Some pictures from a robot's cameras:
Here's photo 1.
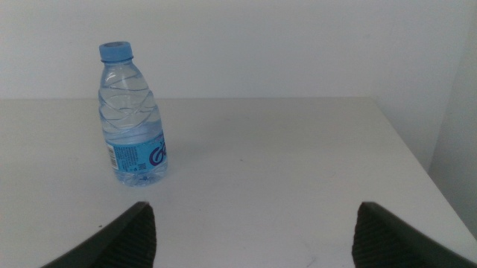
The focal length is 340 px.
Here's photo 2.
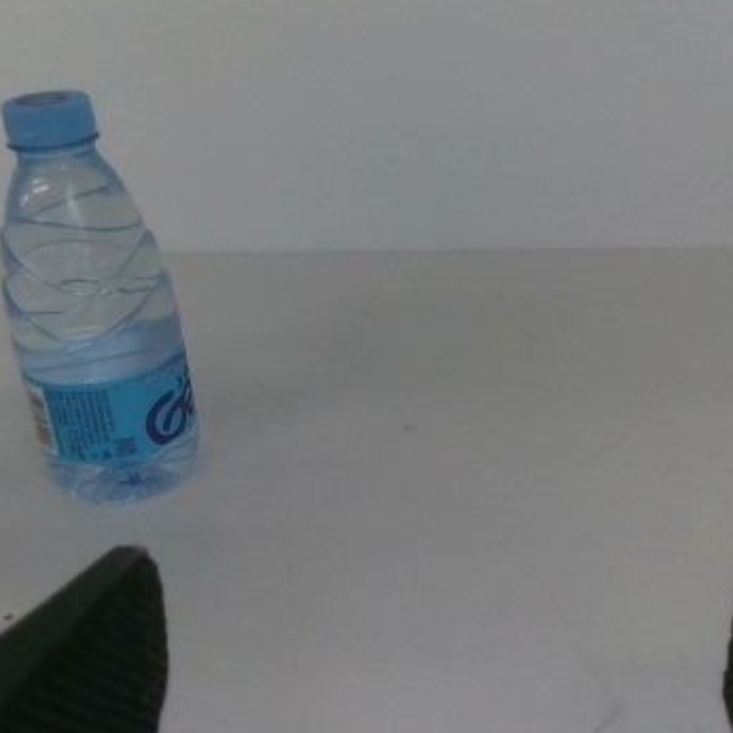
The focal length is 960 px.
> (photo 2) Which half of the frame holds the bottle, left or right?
left
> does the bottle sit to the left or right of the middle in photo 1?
left
